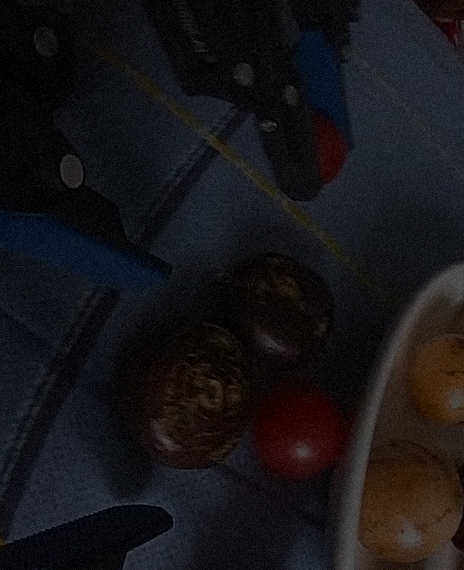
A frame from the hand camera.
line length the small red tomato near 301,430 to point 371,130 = 19.2 centimetres.
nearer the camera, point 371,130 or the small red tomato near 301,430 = The small red tomato near 301,430.
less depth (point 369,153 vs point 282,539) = Point 282,539.
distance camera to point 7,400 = 11.1 centimetres.
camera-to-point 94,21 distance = 16.9 centimetres.
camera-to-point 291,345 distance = 14.1 centimetres.
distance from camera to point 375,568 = 14.6 centimetres.
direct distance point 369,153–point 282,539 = 19.9 centimetres.
